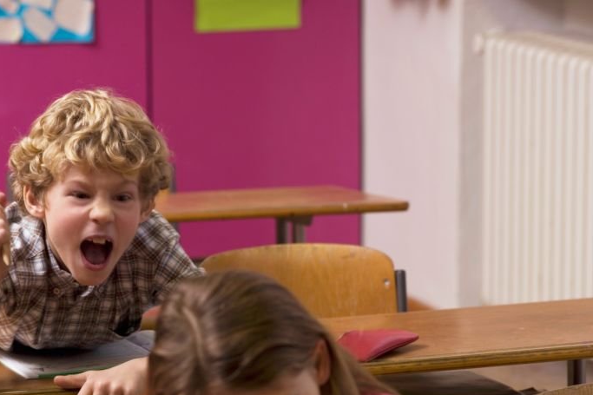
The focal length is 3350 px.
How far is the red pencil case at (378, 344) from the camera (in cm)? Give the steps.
Edges: (338, 342), (418, 338)
Actual size ≈ 11.9 cm
Size in pixels = √((418 - 338)² + (342 - 338)²) = 80 px
Distance from the camera = focal length × actual size / size in pixels = 3350 × 11.9 / 80 = 498.3 cm
